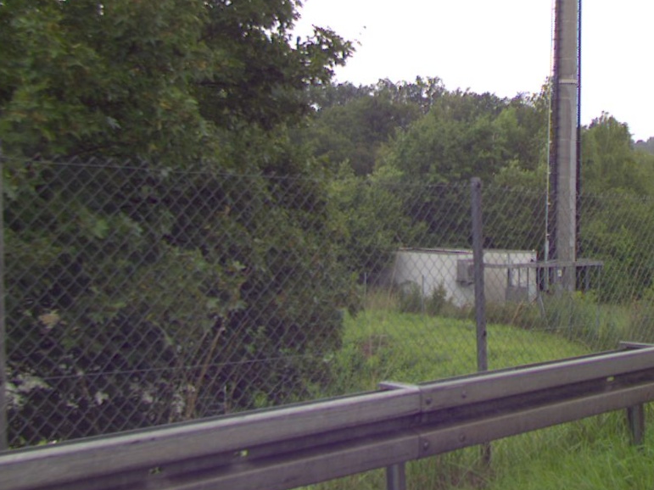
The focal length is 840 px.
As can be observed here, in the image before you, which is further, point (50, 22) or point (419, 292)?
point (419, 292)

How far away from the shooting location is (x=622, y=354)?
88.3ft

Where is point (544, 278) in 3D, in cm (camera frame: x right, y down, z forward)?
(1273, 191, 4841)

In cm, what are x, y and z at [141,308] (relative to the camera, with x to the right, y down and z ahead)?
(-92, 30, 433)

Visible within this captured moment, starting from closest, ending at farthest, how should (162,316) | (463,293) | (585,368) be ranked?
(162,316)
(585,368)
(463,293)

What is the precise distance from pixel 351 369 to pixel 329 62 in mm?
24115

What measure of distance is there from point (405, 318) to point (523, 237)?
15.0m

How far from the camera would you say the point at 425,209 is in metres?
48.4

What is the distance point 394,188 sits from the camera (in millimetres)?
50013

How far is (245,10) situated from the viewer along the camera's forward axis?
6377 mm

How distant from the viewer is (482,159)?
50204 millimetres

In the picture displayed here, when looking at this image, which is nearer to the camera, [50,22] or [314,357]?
[50,22]

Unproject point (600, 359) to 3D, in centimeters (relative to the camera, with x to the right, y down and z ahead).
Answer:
(899, 361, 2719)

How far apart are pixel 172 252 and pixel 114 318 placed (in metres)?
0.66

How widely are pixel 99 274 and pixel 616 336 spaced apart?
25.8m

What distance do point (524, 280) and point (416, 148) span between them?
1110cm

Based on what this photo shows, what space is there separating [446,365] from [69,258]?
22.5 meters

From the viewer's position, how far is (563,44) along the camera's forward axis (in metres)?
45.3

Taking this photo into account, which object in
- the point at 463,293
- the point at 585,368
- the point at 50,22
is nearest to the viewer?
the point at 50,22

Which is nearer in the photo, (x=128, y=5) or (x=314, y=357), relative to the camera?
(x=128, y=5)

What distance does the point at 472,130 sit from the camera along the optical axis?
51726mm

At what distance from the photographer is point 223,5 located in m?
6.66

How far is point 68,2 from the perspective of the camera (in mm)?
4588
